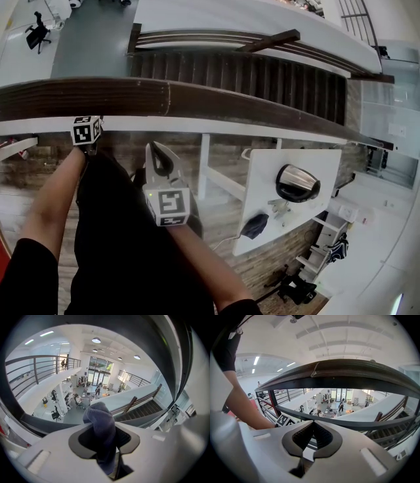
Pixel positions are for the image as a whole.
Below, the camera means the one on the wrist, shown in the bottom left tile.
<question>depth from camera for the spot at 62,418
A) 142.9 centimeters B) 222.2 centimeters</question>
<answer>B</answer>
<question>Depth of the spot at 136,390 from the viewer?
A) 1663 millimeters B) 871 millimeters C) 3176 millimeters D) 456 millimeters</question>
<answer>A</answer>
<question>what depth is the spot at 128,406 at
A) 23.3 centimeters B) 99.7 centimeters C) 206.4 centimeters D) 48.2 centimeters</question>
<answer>C</answer>
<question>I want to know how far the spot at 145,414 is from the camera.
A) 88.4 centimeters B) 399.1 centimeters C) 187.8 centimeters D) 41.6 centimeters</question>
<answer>C</answer>
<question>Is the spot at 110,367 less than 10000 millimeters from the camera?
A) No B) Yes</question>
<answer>B</answer>
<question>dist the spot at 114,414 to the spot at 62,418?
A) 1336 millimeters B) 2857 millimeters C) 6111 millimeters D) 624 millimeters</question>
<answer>B</answer>
